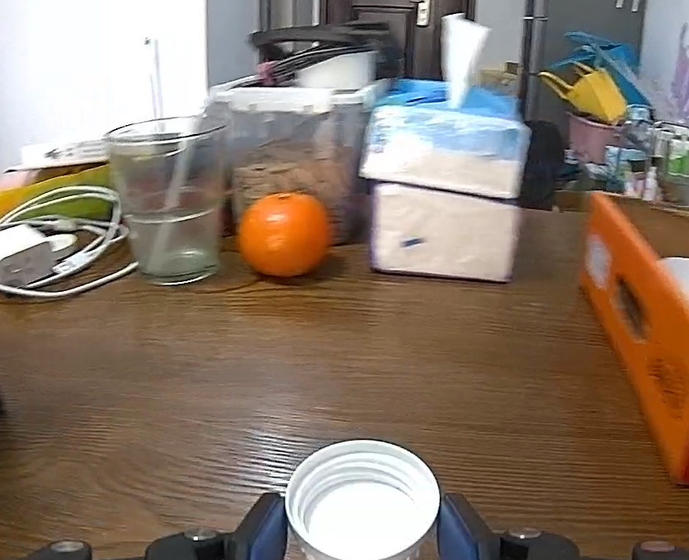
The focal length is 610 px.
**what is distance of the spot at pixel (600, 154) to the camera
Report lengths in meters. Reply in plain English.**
Relative to the camera, the spot at pixel (600, 154) sits at a depth of 2.468 m.

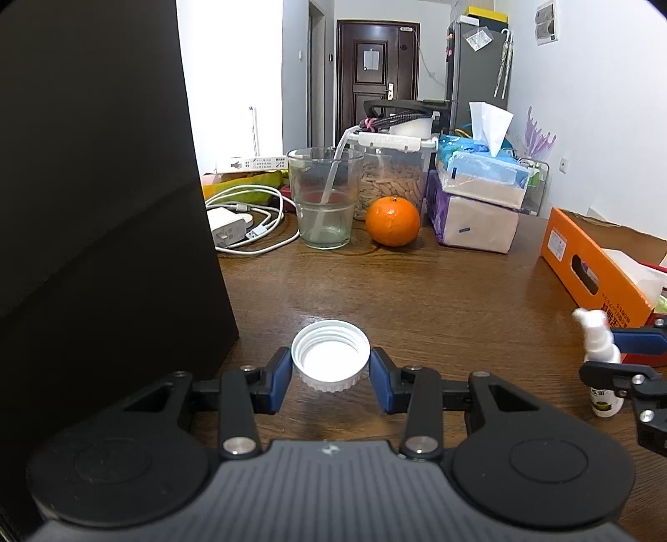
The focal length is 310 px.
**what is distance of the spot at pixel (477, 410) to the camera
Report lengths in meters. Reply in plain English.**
Relative to the camera, the spot at pixel (477, 410) sits at a depth of 0.078 m.

